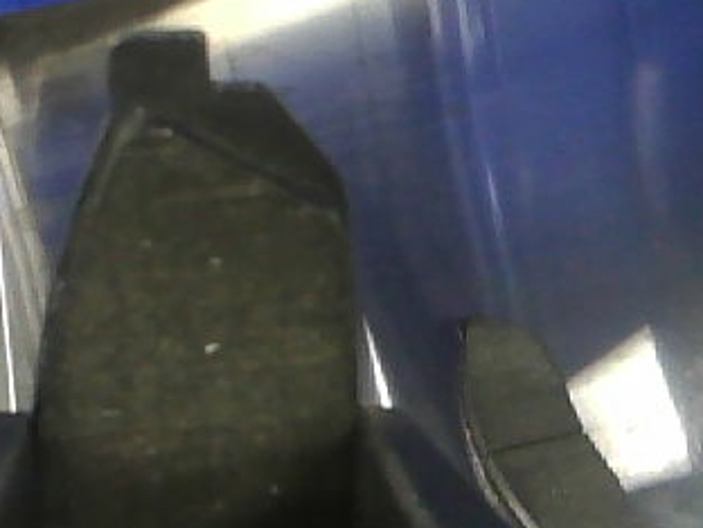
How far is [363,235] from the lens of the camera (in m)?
0.452

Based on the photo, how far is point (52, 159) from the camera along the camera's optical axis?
1.616 ft

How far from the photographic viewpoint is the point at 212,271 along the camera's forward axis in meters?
0.113

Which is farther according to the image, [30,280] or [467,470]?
[30,280]

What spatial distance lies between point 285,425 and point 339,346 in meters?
0.010

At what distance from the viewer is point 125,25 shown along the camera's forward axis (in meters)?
0.567

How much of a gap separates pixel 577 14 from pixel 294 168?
474mm

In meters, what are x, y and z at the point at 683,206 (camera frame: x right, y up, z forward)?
(0.128, 0.023, 0.460)

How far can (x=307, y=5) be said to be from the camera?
0.574 metres

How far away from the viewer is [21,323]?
0.430m

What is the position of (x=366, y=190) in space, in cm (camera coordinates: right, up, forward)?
(0.6, 3.1, 47.2)

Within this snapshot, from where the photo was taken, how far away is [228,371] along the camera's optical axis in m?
0.115

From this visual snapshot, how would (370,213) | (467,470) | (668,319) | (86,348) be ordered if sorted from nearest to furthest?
1. (86,348)
2. (467,470)
3. (668,319)
4. (370,213)

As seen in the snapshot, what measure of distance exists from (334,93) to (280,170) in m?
0.415

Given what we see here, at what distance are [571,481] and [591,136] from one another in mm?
182

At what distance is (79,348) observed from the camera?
4.40 inches

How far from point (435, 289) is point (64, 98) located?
0.215m

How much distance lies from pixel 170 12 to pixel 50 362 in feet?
1.601

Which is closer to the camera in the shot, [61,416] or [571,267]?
[61,416]

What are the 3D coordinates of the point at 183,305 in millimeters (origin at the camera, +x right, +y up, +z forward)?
(-17, -4, 113)

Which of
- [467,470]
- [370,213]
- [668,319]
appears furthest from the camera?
[370,213]

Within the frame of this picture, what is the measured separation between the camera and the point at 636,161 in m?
0.480

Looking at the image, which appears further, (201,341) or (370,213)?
(370,213)
